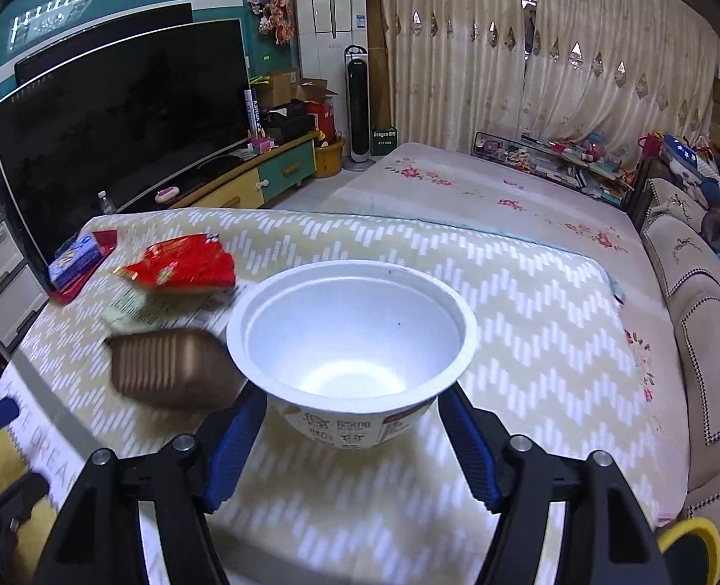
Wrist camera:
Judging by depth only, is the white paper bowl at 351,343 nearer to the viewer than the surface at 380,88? Yes
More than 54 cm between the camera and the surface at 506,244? No
